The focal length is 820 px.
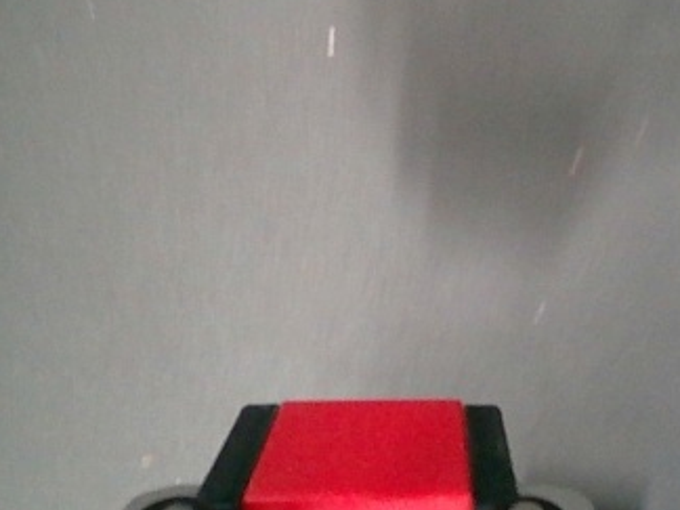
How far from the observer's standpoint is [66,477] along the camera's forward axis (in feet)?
0.900

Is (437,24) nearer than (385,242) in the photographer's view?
Yes

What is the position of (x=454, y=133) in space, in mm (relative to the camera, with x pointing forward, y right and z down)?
(208, 30, -32)

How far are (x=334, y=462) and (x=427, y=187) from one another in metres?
0.098

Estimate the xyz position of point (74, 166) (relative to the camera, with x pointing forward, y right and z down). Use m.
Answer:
(0.231, -0.073, -0.025)

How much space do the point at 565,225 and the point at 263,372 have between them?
98 mm

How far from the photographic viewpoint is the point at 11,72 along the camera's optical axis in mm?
223

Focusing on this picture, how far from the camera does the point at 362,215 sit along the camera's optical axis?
0.728 feet

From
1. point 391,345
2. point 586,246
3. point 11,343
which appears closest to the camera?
point 586,246

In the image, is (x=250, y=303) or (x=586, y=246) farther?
(x=250, y=303)

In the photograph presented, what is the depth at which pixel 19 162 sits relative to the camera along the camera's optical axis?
233 mm

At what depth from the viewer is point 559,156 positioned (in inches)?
8.10

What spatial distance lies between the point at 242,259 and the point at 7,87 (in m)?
0.079

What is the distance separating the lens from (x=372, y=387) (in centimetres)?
24.2

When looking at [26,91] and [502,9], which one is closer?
[502,9]

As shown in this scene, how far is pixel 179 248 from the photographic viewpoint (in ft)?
0.773

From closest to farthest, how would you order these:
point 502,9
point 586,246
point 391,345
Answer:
1. point 502,9
2. point 586,246
3. point 391,345

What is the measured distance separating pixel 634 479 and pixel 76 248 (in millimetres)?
176

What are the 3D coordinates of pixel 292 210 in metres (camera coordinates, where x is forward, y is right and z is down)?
(0.225, -0.013, -0.012)

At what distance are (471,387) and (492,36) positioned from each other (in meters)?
0.101

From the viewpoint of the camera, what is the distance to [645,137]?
0.655 feet

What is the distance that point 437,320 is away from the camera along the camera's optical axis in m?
0.230

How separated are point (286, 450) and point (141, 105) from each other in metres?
0.118
